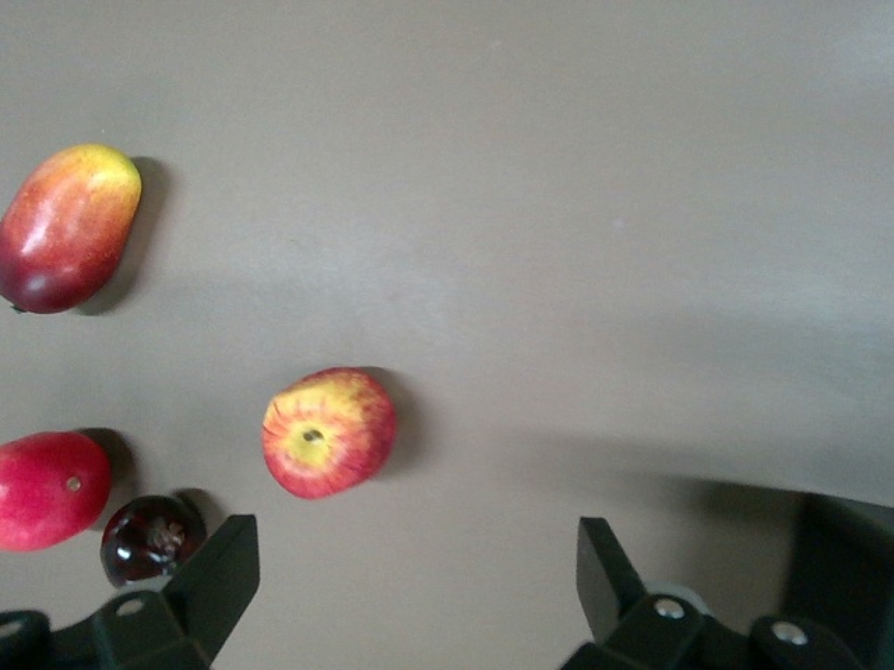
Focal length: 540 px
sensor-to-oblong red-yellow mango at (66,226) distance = 324 millimeters
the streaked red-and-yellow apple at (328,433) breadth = 76 millimeters
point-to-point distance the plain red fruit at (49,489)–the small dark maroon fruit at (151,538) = 71 millimeters
